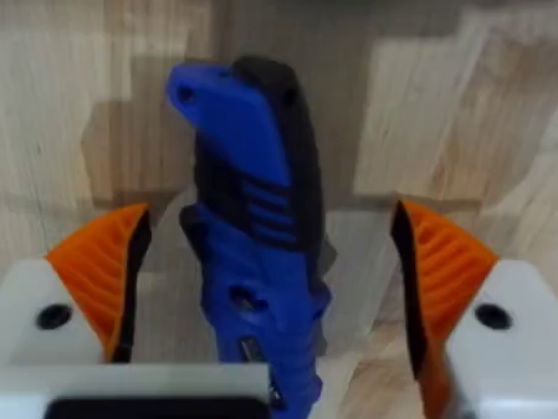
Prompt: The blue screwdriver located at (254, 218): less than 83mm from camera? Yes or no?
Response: no

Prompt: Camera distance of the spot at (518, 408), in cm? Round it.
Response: about 12cm

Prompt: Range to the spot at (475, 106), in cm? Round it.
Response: about 18cm

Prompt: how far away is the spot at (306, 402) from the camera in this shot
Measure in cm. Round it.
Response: about 22cm

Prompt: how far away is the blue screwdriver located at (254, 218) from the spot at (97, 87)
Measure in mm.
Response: about 81mm

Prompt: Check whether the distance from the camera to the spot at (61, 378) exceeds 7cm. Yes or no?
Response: yes

